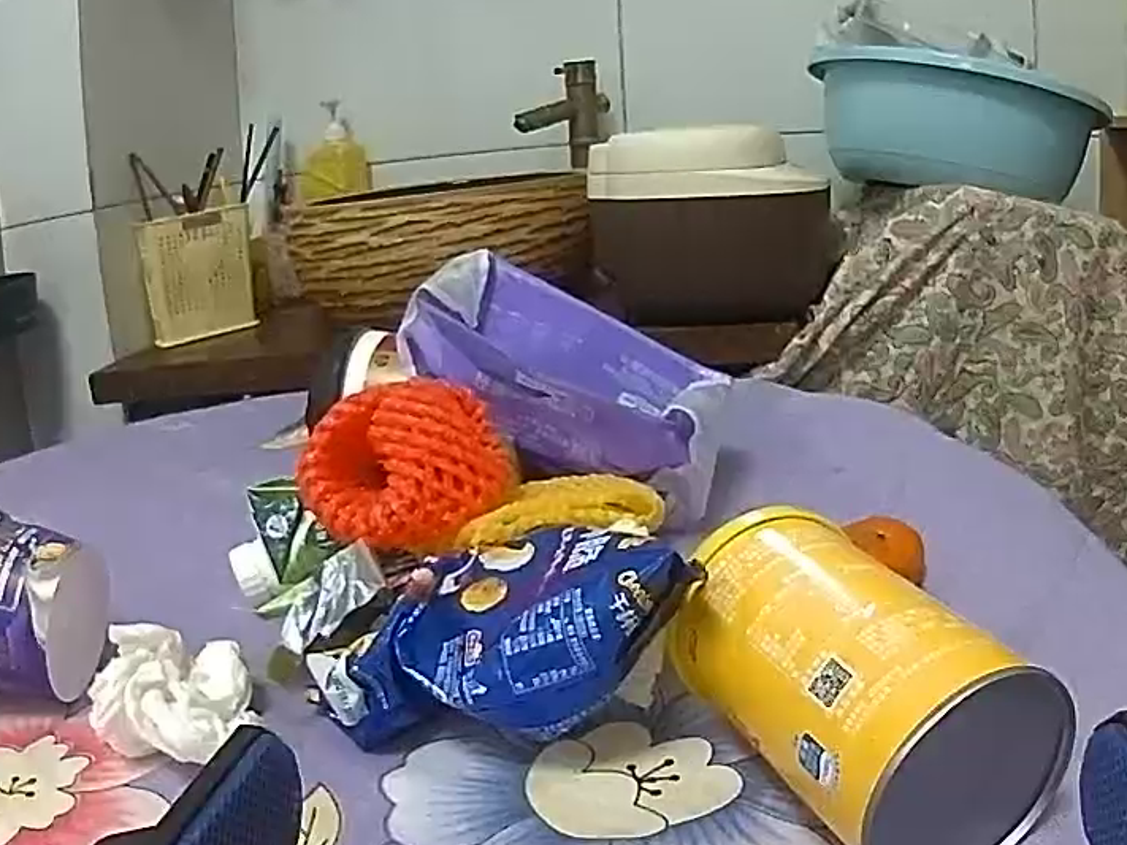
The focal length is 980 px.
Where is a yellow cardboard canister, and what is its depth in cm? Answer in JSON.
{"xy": [872, 693], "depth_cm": 22.3}
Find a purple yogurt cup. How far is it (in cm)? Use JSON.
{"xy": [5, 600], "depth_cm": 28.5}
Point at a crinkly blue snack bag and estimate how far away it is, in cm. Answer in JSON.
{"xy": [528, 633], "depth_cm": 27.1}
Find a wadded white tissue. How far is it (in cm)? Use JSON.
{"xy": [173, 685], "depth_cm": 27.8}
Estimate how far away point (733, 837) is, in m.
0.254
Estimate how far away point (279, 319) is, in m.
1.153
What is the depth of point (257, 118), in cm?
130.1
